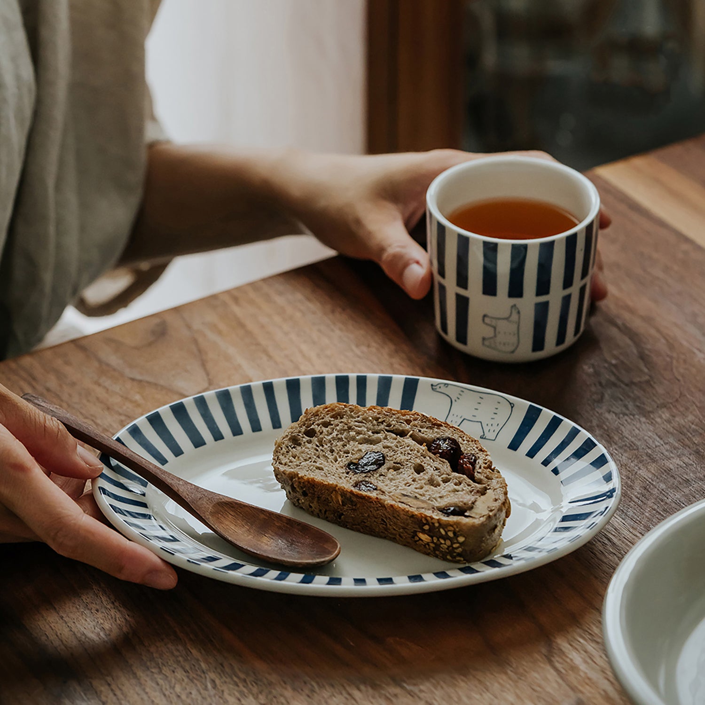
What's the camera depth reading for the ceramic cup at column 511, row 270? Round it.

26 in

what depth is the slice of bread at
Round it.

23 in

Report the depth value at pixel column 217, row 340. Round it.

28 in

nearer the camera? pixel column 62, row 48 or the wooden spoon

the wooden spoon

